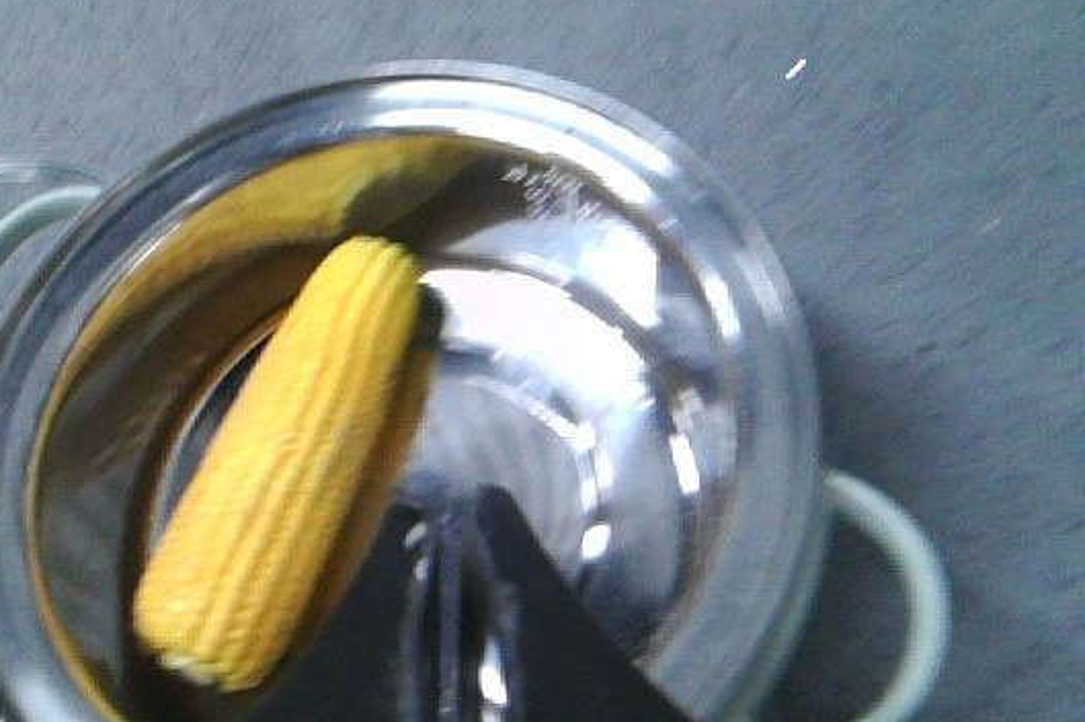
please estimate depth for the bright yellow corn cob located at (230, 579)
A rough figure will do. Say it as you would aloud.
Twenty-nine centimetres
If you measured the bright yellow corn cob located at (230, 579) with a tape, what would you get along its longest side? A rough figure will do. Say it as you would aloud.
Sixteen centimetres
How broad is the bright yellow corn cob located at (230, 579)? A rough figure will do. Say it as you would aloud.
Five centimetres
